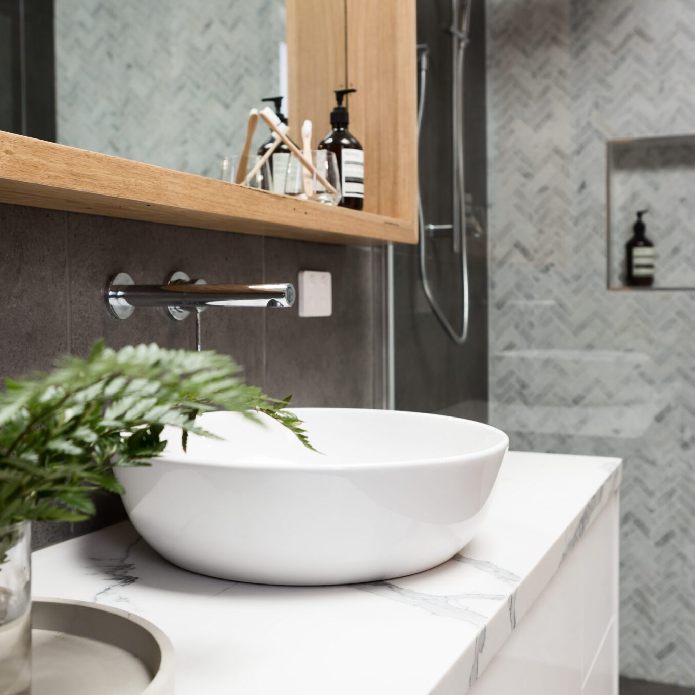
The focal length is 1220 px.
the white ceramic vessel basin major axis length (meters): 0.4
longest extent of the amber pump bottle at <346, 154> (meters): 0.2
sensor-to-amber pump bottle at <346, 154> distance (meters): 2.1
